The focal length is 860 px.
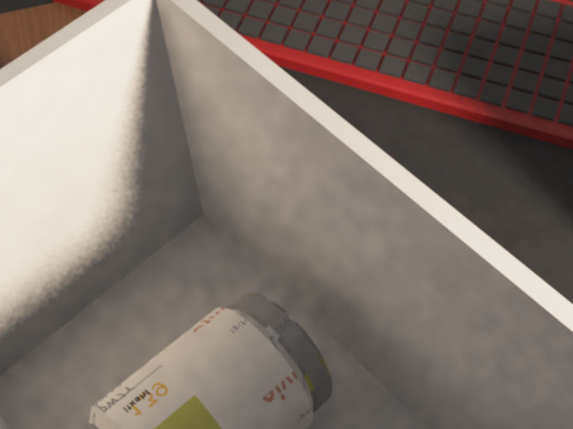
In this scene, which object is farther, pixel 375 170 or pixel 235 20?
pixel 235 20

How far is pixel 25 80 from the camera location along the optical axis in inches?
15.11

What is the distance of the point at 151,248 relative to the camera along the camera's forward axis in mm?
569

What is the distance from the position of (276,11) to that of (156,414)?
36.4cm

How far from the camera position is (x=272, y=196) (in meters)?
0.463

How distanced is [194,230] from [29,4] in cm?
26.2

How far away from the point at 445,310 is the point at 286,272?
0.163m

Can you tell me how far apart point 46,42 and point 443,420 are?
0.959 ft

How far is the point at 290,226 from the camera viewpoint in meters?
0.471

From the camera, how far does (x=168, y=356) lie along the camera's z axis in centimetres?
43.9

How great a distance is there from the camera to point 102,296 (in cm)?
56.2

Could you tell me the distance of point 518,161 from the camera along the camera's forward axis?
24.00 inches

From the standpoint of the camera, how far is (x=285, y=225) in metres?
0.476

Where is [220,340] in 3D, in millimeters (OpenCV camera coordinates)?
(-34, 64, 436)

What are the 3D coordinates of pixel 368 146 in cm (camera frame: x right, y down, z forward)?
(3.4, -2.8, 35.4)

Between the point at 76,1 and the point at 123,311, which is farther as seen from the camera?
the point at 76,1

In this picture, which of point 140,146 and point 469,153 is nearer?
point 140,146
